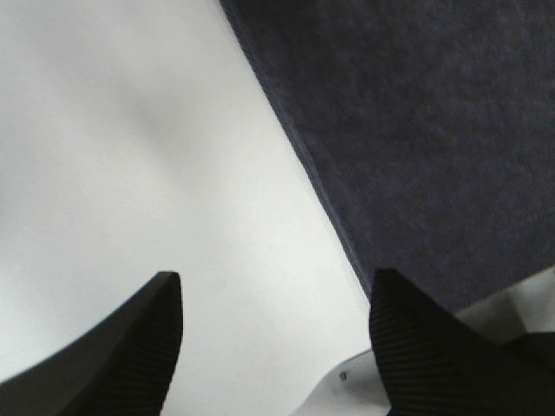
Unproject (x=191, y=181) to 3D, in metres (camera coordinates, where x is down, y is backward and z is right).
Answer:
(-0.004, -0.226, -0.045)

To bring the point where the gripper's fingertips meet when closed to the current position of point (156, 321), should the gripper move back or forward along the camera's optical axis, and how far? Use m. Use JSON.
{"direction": "back", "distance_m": 0.025}

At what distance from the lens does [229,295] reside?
0.26 metres

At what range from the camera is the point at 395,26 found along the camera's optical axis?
0.694 feet

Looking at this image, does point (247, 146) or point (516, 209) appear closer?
point (247, 146)

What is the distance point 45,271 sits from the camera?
0.23 m

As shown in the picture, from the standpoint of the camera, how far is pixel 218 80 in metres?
0.21

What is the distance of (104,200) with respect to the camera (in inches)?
8.78

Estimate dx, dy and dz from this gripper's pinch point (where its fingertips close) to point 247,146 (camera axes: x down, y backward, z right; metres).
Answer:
(-0.054, -0.103, -0.015)

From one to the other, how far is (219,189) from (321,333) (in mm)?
119

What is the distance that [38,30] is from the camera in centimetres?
19.0

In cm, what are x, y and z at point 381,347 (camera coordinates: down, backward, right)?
(4.1, -11.1, 2.7)

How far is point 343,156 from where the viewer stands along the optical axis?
0.763ft

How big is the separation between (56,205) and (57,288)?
49 mm

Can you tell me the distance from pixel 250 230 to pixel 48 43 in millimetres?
133

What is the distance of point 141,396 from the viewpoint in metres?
0.09

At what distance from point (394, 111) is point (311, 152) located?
0.160 feet

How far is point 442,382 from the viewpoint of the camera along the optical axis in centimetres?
7.7

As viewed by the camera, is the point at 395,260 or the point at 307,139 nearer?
the point at 307,139

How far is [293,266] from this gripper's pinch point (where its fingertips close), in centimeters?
13.5

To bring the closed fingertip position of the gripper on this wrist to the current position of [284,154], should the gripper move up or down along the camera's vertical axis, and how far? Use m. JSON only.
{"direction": "up", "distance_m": 0.050}

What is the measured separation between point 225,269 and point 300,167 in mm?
74

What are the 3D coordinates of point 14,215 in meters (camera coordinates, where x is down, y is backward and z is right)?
(0.013, -0.219, -0.133)

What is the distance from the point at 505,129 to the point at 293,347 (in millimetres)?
182

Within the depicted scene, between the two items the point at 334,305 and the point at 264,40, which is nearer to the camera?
the point at 264,40
